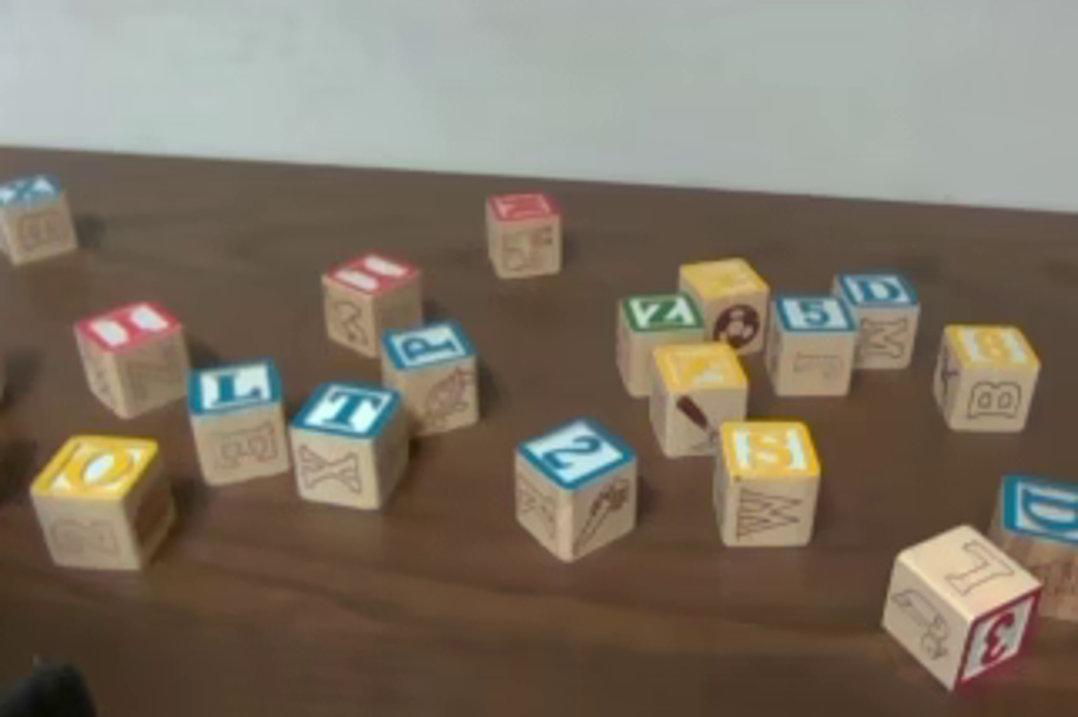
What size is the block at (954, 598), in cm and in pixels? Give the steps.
Actual span ≈ 4.5 cm
Opposite edges: (906, 550), (1015, 659)
Span in the image = sqrt((1015 - 906)^2 + (659 - 550)^2) = 154 px
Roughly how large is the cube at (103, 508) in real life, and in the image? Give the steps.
Actual span ≈ 4.1 cm
Opposite edges: (103, 437), (103, 567)
Span in the image = 567 - 437 = 130 px
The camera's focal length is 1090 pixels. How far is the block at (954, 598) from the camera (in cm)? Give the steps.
Distance = focal length * actual span / span in the image = 1090 * 4.5 / 154 = 31.9 cm
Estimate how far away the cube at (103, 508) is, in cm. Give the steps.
Distance = focal length * actual span / span in the image = 1090 * 4.1 / 130 = 34.4 cm
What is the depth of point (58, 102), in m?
0.61
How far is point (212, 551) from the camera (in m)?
0.35
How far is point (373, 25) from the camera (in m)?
0.58
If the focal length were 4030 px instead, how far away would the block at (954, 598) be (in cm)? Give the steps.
Distance = focal length * actual span / span in the image = 4030 * 4.5 / 154 = 117.8 cm
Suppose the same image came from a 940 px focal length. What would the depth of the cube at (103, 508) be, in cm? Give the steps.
Distance = focal length * actual span / span in the image = 940 * 4.1 / 130 = 29.6 cm
